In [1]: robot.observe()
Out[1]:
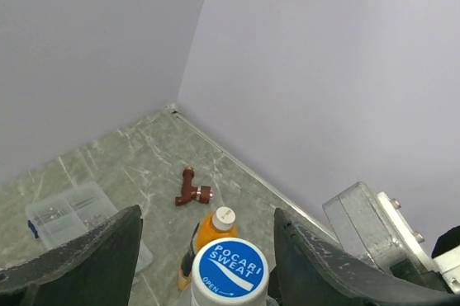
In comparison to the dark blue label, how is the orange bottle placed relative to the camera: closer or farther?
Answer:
Farther.
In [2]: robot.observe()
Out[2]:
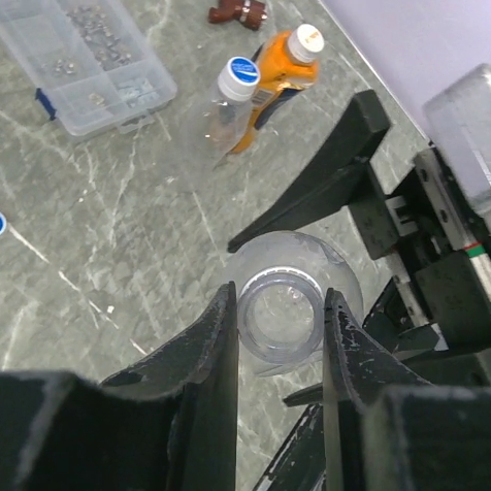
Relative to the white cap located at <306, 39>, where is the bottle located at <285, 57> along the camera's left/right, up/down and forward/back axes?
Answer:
Left by 0.8 in, down by 0.4 in, forward by 0.6 in.
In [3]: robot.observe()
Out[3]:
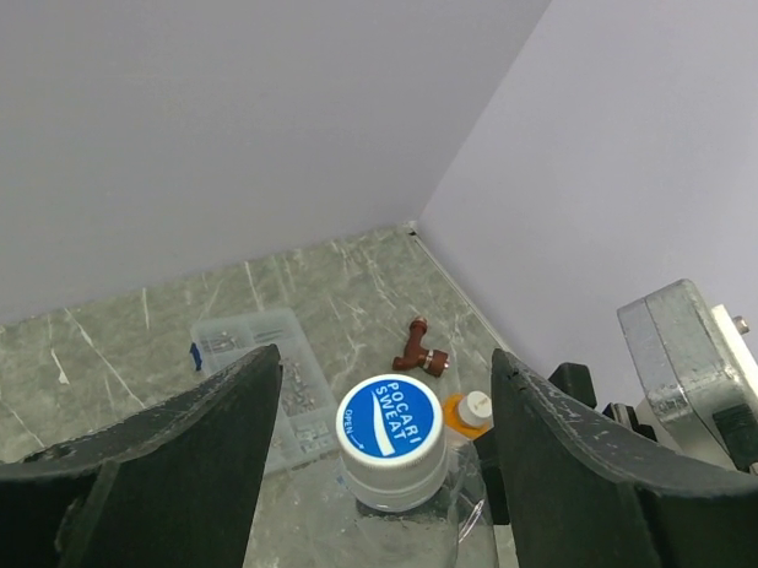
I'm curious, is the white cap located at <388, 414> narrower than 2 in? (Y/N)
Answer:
Y.
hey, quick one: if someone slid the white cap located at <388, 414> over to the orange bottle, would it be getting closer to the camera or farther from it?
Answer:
Farther.
